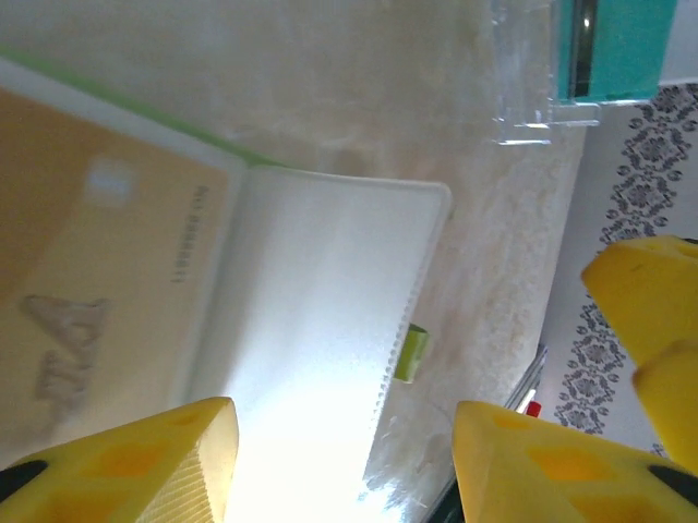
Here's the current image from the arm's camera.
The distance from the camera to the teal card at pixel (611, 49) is 248mm.
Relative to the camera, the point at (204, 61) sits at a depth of 106mm.
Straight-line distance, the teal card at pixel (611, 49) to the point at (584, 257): 429mm.
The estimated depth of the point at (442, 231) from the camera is 246mm.
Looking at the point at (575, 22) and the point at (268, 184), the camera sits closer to the point at (268, 184).
